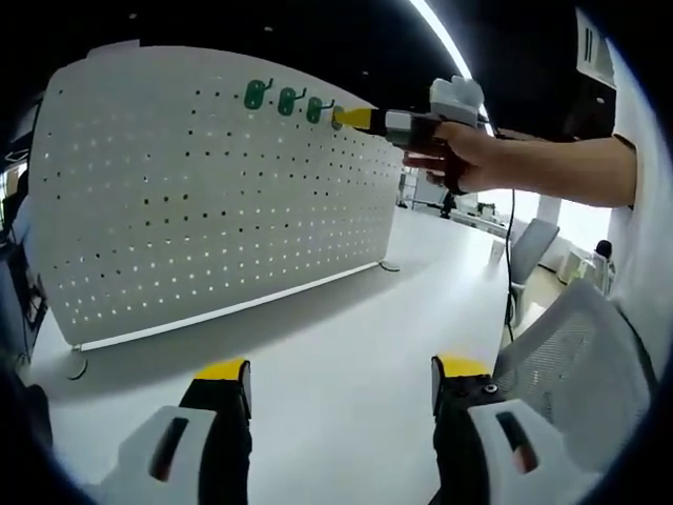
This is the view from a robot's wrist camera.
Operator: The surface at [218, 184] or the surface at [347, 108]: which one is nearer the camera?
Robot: The surface at [218, 184]
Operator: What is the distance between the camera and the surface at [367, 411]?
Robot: Approx. 191 mm
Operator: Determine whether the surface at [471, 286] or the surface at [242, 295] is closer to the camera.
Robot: The surface at [242, 295]
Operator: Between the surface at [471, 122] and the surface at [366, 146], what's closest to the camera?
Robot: The surface at [471, 122]
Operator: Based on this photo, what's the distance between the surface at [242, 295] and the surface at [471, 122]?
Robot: Approx. 409 mm
